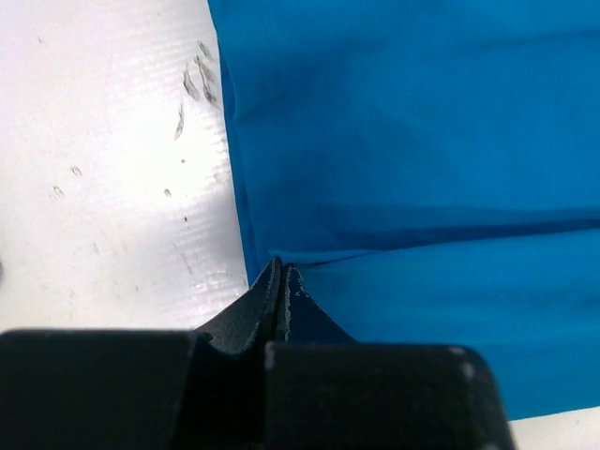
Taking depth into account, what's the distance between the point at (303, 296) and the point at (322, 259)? I get 7.4cm.
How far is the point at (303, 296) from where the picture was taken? 10.5cm.
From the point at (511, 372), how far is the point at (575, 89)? That's roughly 15.9cm.
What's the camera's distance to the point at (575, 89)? Approximately 18.0cm.
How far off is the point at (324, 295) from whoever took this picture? It's about 18.2cm away.
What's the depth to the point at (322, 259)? Depth: 17.8cm.
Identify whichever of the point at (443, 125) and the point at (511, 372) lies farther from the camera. The point at (511, 372) is further away.
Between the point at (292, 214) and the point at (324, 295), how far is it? Around 4.4cm.
